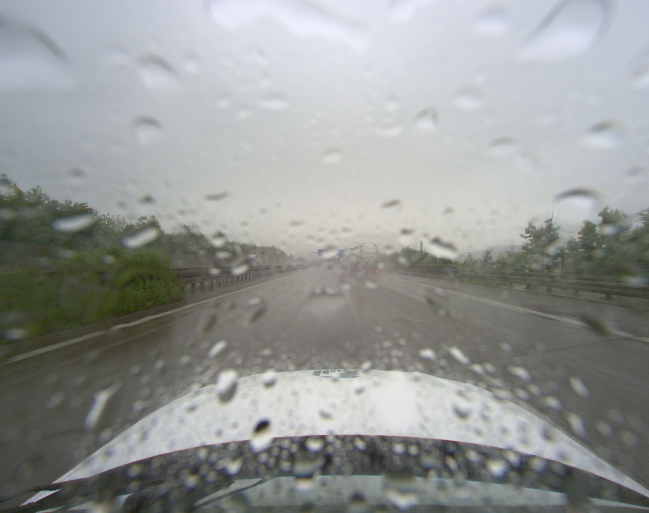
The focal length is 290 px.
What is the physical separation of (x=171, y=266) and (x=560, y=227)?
27.4 metres

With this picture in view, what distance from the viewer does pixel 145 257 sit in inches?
457

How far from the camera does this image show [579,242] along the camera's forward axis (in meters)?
20.6

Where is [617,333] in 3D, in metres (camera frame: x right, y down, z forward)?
(6.00, 1.55, 5.63)

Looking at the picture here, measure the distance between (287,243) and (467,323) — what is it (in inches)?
2171

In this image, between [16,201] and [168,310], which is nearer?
[168,310]

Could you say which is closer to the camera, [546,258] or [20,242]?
[546,258]

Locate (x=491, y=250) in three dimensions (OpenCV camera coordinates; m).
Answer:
(21.28, -0.71, 35.72)

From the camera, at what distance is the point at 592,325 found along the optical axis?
6.32 meters

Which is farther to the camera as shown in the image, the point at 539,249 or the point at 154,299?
the point at 539,249

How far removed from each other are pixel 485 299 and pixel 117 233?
42.2 m

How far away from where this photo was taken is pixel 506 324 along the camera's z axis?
6.62 metres

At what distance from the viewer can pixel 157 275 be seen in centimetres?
1188

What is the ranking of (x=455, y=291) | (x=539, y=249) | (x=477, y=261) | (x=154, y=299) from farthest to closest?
(x=477, y=261)
(x=539, y=249)
(x=455, y=291)
(x=154, y=299)

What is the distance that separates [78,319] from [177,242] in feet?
171

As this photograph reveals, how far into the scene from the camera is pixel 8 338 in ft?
19.1

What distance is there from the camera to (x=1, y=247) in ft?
81.3

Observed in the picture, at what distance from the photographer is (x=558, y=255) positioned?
22.2 m

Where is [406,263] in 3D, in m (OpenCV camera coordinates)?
(16.72, 1.37, 57.33)

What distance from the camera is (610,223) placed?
62.2 ft

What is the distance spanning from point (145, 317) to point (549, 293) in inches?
592

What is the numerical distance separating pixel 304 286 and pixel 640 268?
5199 centimetres

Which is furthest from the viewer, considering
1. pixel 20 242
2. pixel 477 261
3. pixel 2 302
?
pixel 477 261
